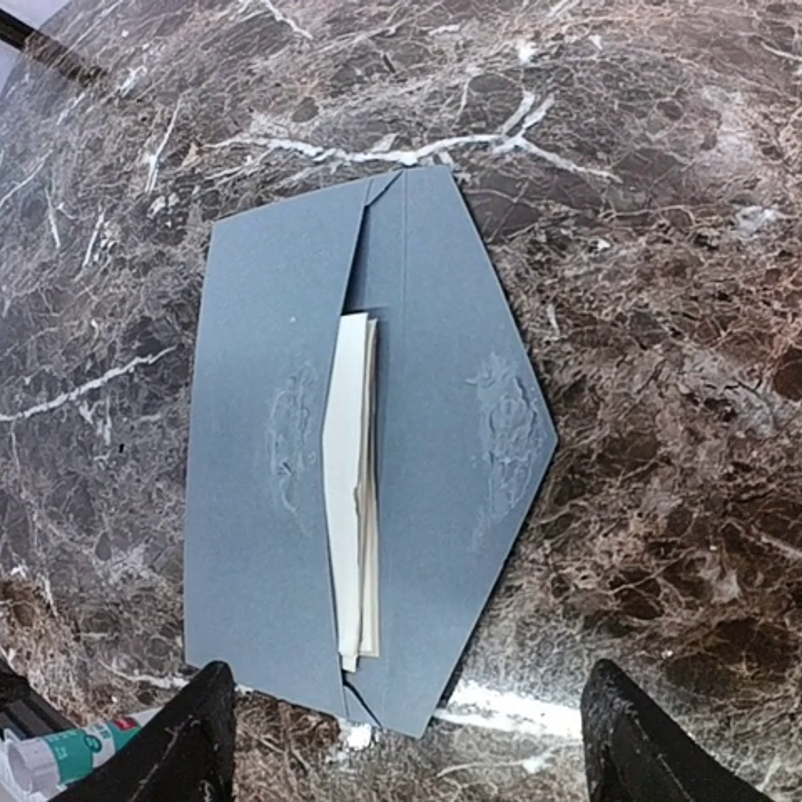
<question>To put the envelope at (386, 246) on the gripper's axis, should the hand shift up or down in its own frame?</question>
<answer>up</answer>
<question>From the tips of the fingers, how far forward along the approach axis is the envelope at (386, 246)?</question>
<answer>16.3 centimetres</answer>
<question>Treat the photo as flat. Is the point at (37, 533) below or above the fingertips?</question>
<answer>above</answer>
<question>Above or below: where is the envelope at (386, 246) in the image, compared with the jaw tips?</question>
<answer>above</answer>
